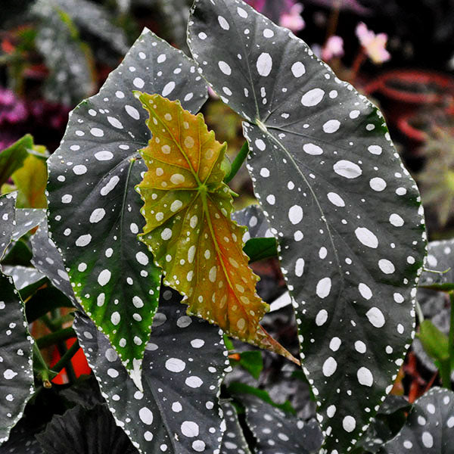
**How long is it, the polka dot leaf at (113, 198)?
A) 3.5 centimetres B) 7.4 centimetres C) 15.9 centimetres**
C

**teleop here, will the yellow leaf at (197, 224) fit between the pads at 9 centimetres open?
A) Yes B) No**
A

